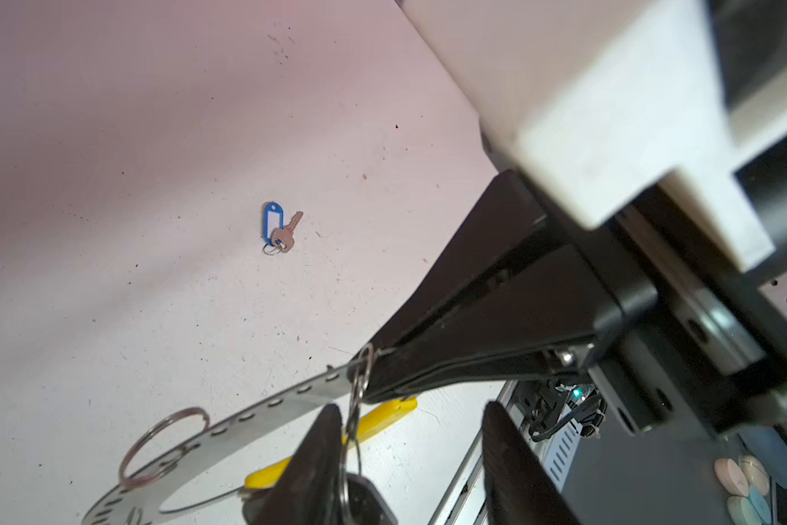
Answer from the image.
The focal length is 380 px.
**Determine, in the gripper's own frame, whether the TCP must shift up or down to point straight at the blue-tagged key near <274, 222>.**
down

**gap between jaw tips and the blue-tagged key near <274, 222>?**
around 375 mm

